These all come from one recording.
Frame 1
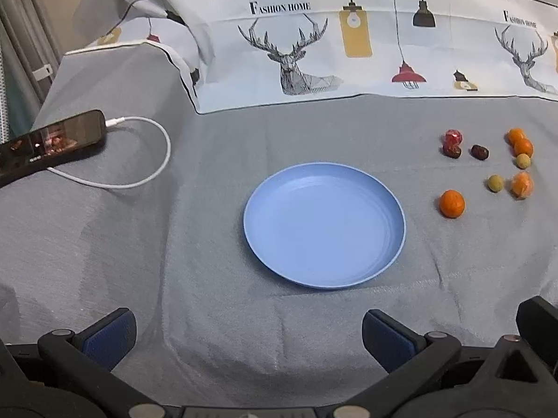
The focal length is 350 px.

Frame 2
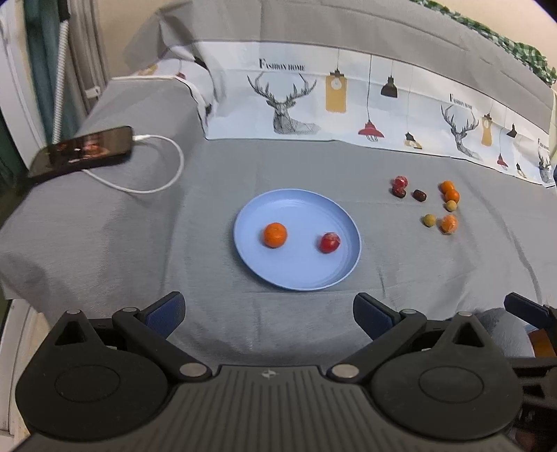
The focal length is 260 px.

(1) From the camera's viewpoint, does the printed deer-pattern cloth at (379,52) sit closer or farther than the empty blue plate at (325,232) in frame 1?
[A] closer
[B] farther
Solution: B
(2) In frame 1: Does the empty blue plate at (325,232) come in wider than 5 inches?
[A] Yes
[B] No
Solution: A
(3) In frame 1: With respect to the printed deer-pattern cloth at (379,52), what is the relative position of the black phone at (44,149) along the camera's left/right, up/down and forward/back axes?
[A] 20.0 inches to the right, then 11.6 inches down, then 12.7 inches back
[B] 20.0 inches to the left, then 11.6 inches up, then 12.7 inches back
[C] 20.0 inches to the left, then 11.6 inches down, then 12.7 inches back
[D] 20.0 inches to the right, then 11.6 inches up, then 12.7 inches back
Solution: C
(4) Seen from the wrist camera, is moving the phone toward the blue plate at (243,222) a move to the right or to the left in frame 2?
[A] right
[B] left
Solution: A
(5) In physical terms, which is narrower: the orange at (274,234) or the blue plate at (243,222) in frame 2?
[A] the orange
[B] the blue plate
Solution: A
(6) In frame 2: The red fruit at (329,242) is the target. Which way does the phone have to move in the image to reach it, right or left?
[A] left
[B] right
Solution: B
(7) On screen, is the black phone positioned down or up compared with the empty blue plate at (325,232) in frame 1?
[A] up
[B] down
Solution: A
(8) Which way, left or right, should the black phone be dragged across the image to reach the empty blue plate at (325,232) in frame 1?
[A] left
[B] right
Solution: B
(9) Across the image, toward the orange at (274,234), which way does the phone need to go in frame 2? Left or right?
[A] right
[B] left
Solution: A
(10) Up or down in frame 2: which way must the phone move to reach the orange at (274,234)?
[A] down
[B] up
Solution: A
